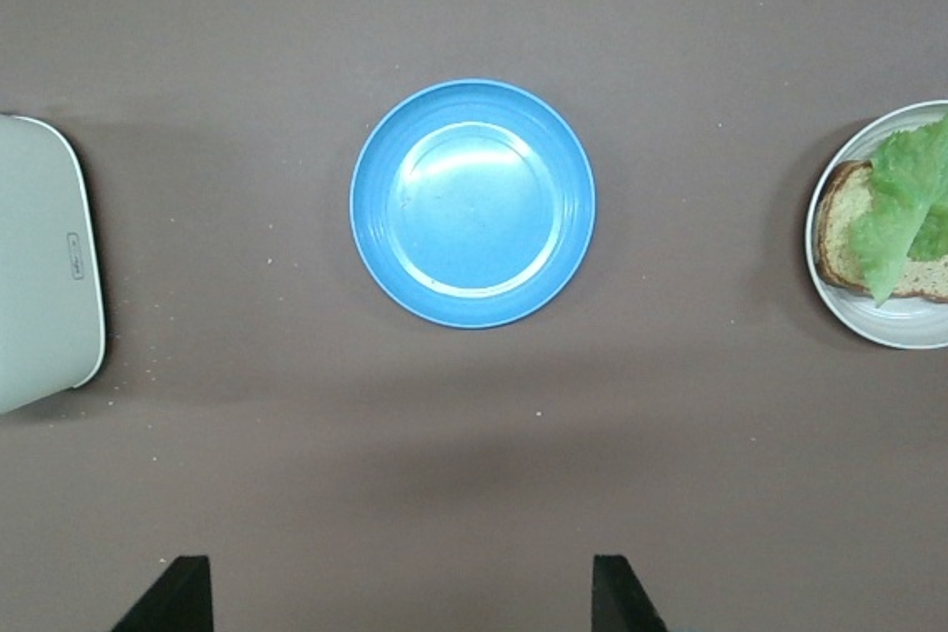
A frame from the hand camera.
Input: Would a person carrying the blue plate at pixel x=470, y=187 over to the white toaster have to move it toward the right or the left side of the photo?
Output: left
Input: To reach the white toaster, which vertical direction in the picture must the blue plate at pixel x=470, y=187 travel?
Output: down
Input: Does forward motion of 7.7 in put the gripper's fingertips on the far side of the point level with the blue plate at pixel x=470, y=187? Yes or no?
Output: No.
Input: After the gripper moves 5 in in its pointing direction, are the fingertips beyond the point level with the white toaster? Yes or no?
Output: No.
